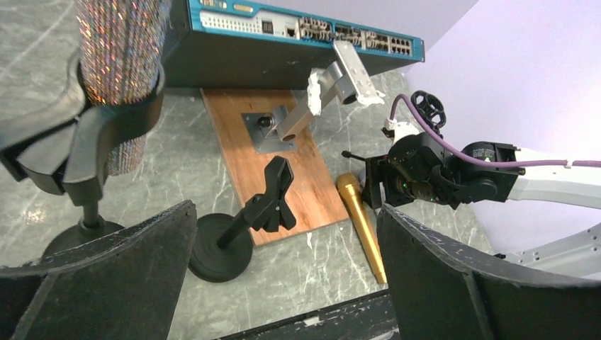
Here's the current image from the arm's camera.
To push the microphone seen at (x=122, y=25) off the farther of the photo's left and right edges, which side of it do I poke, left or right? left
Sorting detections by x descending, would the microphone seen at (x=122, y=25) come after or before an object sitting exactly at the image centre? after
